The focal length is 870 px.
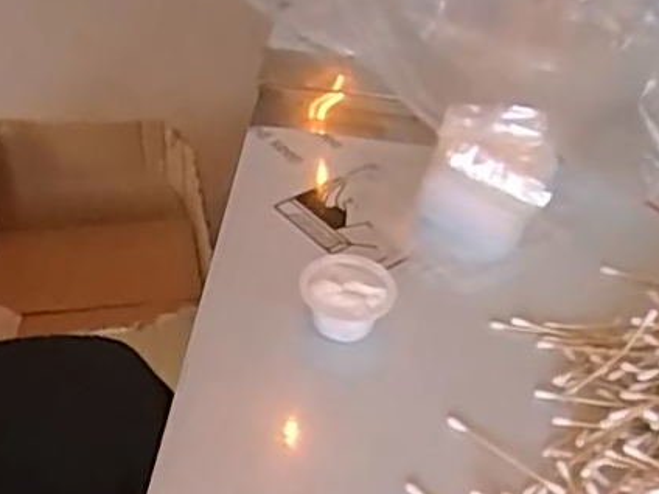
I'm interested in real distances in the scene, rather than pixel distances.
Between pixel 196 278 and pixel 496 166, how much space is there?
823mm

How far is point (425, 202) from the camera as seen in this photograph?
1.901 ft

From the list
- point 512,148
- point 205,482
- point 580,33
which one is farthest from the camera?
point 580,33

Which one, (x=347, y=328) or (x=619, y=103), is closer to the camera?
(x=347, y=328)

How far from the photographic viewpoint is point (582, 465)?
0.436m

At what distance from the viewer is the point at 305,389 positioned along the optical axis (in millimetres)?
477

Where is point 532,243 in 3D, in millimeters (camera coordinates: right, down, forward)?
(133, -2, 570)

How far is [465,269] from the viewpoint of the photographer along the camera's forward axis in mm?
550

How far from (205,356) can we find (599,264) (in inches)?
10.51

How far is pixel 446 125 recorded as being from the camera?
63.2 centimetres

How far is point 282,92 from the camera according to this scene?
2.317 ft

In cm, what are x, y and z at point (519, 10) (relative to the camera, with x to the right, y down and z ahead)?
(16.3, -20.2, 75.6)

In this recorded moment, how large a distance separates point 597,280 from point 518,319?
72 mm

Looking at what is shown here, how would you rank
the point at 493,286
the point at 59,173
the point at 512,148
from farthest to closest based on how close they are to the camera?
the point at 59,173 → the point at 512,148 → the point at 493,286

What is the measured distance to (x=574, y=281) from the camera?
549 millimetres

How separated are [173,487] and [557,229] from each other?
0.317m

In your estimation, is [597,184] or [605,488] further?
[597,184]

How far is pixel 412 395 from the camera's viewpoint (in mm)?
480

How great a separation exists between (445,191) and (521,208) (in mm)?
51

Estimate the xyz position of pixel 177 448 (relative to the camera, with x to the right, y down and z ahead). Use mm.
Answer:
(-74, 99, 425)

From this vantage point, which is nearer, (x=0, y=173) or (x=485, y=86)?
(x=485, y=86)

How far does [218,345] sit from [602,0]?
17.40 inches

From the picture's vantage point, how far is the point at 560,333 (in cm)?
51.2
